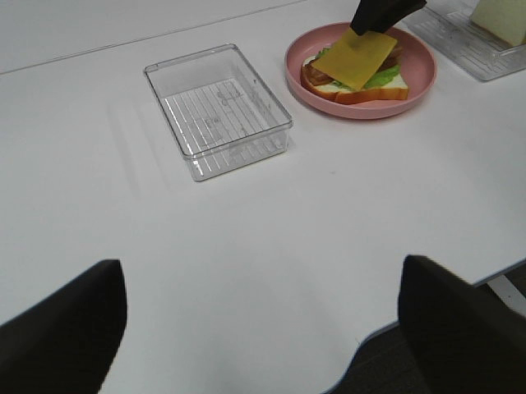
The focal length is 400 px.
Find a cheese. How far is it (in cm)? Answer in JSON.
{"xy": [355, 57], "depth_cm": 53.9}
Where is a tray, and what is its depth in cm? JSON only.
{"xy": [228, 123], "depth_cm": 53.7}
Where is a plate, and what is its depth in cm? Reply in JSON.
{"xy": [419, 63], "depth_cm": 57.8}
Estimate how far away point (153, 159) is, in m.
0.498
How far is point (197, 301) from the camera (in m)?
0.375
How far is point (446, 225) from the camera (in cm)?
42.2
